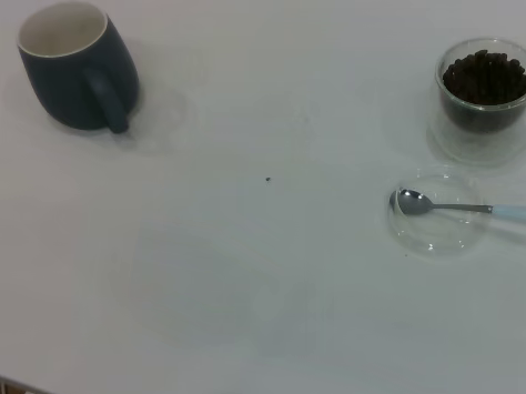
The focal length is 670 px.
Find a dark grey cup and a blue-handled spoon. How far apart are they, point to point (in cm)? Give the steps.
Dark grey cup: pixel (74, 66), depth ≈ 57.2 cm
Blue-handled spoon: pixel (477, 206), depth ≈ 57.5 cm
Gap in the image plane ≈ 35.9 cm
Depth gap = 57.5 - 57.2 = 0.3 cm
Straight-line distance = √(gap in the image plane² + depth gap²) = √(35.9² + 0.3²) = 35.9 cm
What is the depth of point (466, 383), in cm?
49.3
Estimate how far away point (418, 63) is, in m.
0.670
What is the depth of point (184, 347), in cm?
51.6
